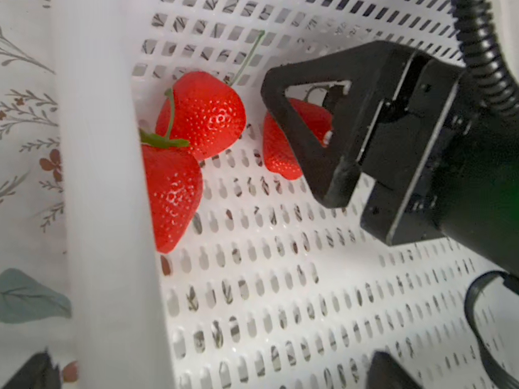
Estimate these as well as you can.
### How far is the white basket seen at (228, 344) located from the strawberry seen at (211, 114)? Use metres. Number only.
0.098

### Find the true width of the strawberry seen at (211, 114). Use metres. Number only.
0.037

